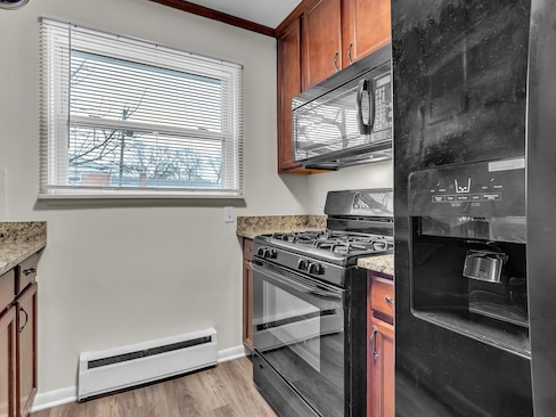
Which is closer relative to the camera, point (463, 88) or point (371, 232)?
point (463, 88)

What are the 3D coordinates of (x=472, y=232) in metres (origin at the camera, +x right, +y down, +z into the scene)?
(0.39, 0.05, 0.67)

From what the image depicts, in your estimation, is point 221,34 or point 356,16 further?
point 221,34

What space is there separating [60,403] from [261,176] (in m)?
1.96

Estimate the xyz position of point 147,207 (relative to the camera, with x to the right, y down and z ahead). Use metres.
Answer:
(-0.88, 0.00, 2.04)

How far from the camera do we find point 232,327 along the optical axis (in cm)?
236

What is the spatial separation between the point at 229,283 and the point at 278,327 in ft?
2.38

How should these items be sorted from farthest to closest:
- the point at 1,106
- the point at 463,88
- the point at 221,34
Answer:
the point at 221,34 > the point at 1,106 > the point at 463,88

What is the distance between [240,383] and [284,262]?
3.18 feet

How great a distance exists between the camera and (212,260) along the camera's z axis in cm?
228

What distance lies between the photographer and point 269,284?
1806mm

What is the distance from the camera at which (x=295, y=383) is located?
1.58 metres

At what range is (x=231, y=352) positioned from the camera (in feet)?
7.67

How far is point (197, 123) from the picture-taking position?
2243 mm

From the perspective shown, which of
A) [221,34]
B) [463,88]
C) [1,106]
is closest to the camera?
[463,88]

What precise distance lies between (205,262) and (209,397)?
84cm

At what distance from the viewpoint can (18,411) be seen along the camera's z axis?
1.35 metres

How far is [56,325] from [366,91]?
2162 millimetres

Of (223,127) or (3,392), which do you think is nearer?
(3,392)

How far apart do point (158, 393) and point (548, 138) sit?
218 cm

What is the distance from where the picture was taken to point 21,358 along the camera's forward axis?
1.40 meters

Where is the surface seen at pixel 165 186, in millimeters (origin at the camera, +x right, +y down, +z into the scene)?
(-780, -153, 2117)

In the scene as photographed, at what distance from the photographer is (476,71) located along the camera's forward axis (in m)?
0.63
